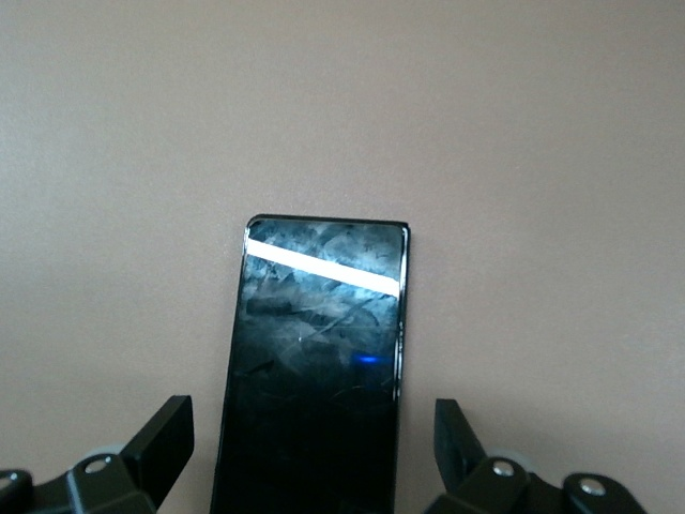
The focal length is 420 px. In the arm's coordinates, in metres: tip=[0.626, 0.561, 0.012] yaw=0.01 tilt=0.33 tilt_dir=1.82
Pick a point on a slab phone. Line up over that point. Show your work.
Slab phone: pixel (316, 354)
Going straight down, the gripper lands at: (318, 408)
Gap right in the picture: about -0.001 m
Gap up in the picture: about 0.021 m
Picture right, in the arm's axes = (cos(yaw), sin(yaw)) = (cos(0.01), sin(0.01)) = (1.000, 0.010)
Picture up, in the arm's axes = (-sin(yaw), cos(yaw)) = (-0.010, 1.000)
Move = gap right * picture right + gap up * picture up = -0.001 * (1.000, 0.010) + 0.021 * (-0.010, 1.000) = (-0.001, 0.021) m
Target = tip + move = (0.626, 0.561) + (-0.001, 0.021) = (0.625, 0.582) m
Distance to move = sqrt((-0.001)^2 + 0.021^2) = 0.021 m
Lined up to begin with (within 0.02 m)? 0.021 >= 0.02, so no
